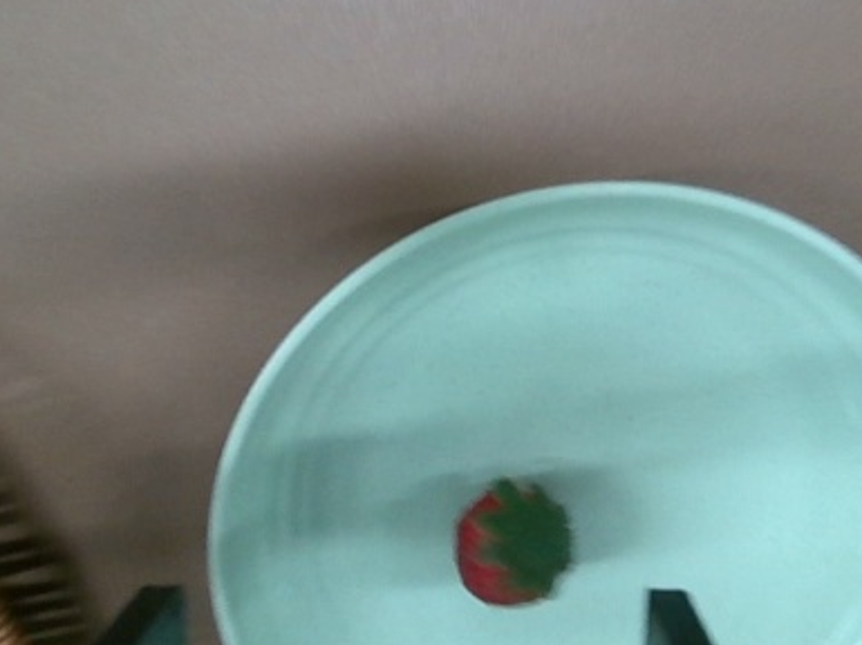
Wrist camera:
<question>What lateral direction should the gripper take to approach the berry?</question>
<answer>right</answer>
<question>is the plate seen at (x=800, y=346) left or right of the berry in this picture?</question>
<answer>right</answer>
<question>To reach the berry in this image, which way should the plate seen at (x=800, y=346) go vertically?</question>
<answer>down</answer>
